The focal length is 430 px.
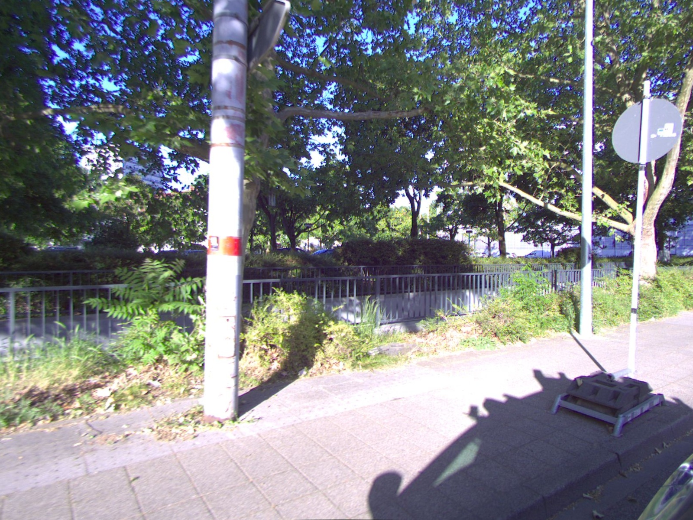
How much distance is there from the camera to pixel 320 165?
1213 centimetres

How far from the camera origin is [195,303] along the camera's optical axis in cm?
1087

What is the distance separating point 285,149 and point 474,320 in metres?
4.46

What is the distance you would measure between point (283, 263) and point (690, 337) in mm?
9796

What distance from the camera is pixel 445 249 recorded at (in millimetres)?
16049

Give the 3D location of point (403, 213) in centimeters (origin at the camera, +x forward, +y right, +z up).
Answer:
(4706, 619, 488)

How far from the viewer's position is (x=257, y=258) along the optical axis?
1295cm

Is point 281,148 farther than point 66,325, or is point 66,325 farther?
point 281,148

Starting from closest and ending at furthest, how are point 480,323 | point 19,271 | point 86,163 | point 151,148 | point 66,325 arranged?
point 66,325 < point 151,148 < point 480,323 < point 19,271 < point 86,163

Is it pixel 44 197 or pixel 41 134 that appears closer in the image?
pixel 41 134

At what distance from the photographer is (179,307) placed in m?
4.23

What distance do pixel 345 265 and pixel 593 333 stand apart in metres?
7.02

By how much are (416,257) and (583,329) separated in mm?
8632

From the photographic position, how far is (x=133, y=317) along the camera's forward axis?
442 centimetres

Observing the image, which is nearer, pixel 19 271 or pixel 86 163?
pixel 19 271

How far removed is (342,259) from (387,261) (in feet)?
5.42

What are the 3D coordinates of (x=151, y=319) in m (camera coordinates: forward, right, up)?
(4.54, -2.06, -0.60)

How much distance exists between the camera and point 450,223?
36454 mm

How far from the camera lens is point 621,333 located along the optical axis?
293 inches

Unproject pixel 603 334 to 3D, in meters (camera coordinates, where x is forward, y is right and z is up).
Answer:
(7.37, 4.39, -1.22)

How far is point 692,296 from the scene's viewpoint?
10865 mm

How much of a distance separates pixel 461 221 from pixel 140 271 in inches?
1322

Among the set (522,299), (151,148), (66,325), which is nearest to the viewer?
(66,325)
